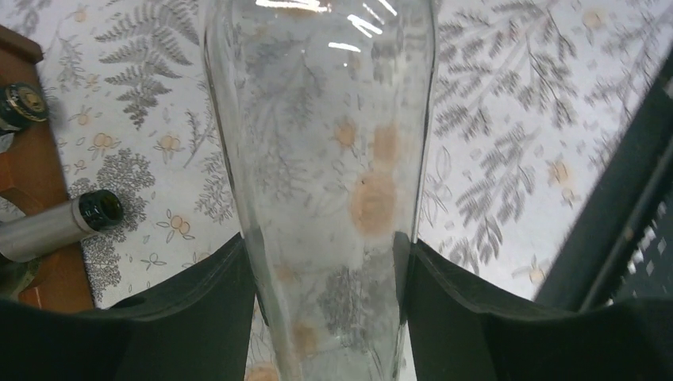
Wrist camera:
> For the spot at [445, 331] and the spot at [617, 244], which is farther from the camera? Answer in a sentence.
Of the spot at [445, 331] and the spot at [617, 244], the one sitting further away is the spot at [617, 244].
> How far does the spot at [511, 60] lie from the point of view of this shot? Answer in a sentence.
From the viewpoint of this photo, the spot at [511, 60] is 21.5 centimeters away.
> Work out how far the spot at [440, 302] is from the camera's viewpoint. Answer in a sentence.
The spot at [440, 302] lies at roughly 8.3 centimeters from the camera.
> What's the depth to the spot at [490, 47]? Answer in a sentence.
The camera is separated from the spot at [490, 47] by 21.8 centimeters.
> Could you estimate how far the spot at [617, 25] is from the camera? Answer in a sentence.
Seen from the camera, the spot at [617, 25] lies at a depth of 20.5 centimeters.
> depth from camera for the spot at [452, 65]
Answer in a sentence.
The estimated depth of the spot at [452, 65] from the camera is 22.1 centimeters.
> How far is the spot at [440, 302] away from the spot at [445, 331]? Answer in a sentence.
The straight-line distance between the spot at [440, 302] and the spot at [445, 331] is 0.7 centimeters.
